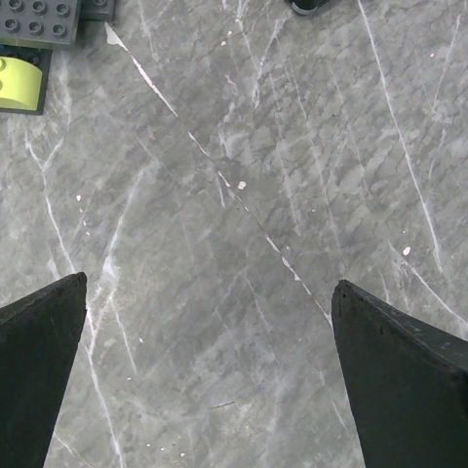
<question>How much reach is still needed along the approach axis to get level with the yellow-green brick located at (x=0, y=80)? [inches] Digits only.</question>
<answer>7.8</answer>
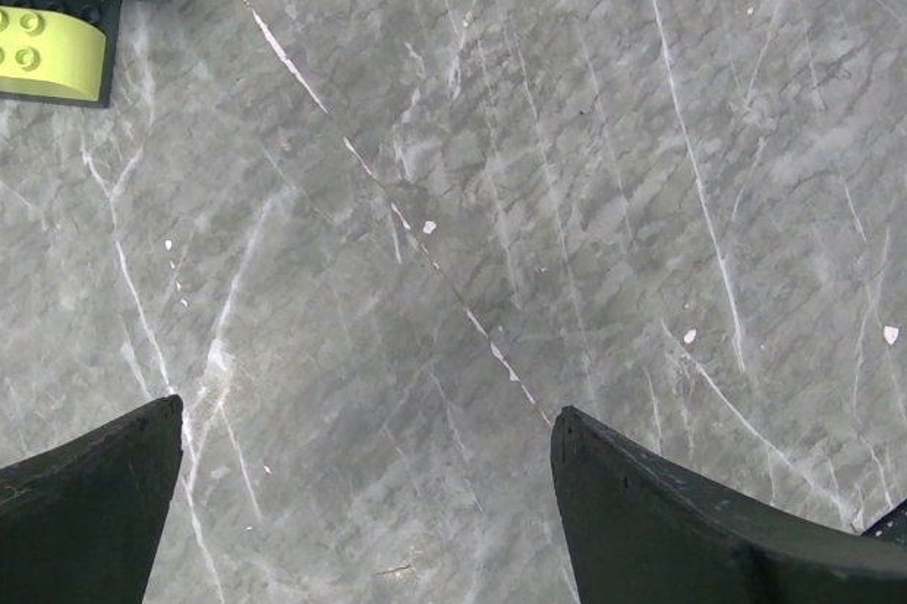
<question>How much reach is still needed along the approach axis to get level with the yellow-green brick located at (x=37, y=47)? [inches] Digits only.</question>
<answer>7.7</answer>
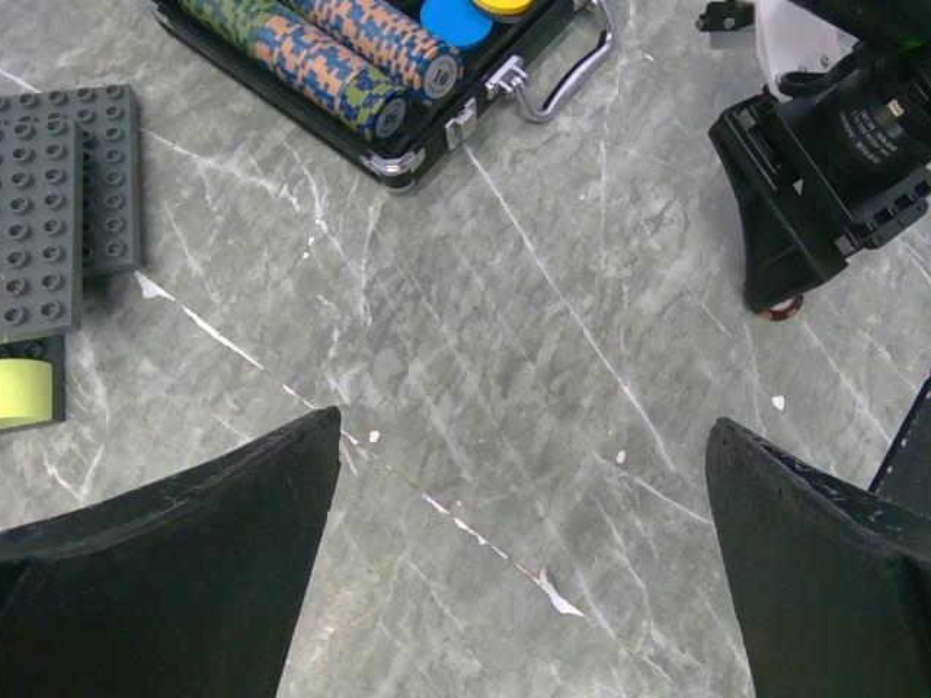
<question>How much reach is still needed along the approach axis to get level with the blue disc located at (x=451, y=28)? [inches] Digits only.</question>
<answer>14.2</answer>
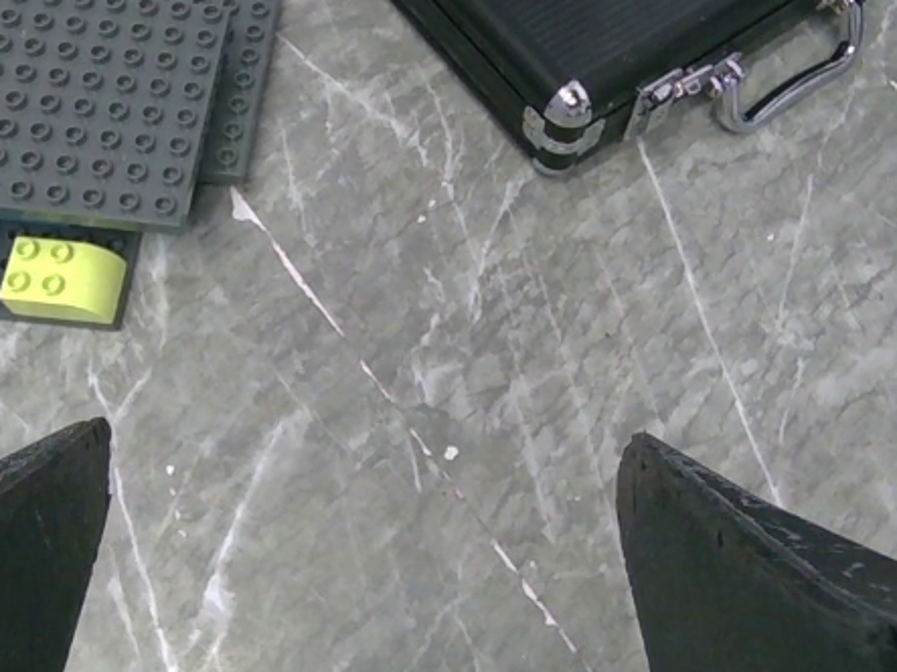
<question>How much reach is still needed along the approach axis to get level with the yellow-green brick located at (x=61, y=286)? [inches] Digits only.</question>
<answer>7.4</answer>
